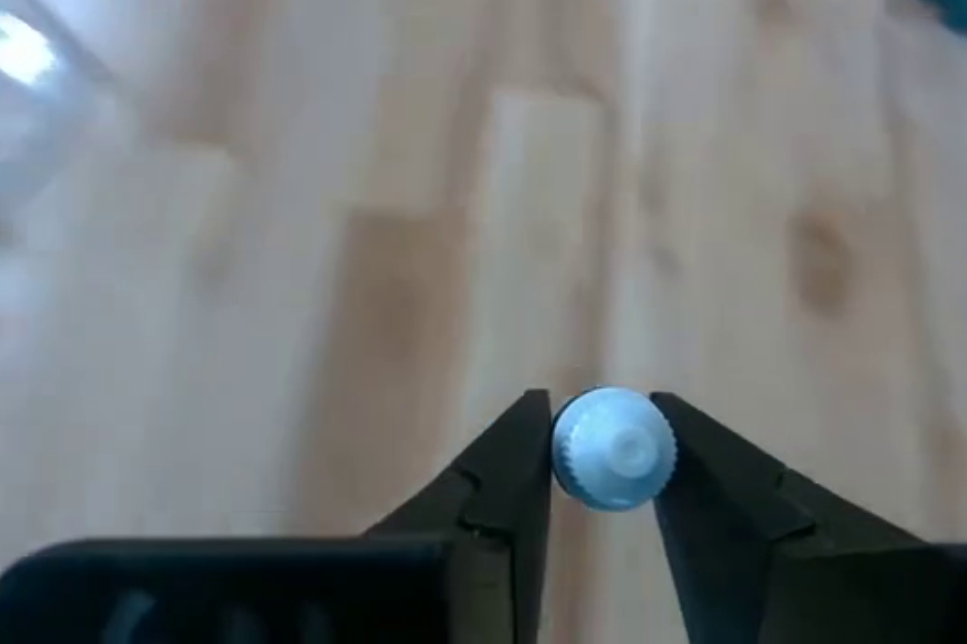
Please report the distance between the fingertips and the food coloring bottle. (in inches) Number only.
1.2
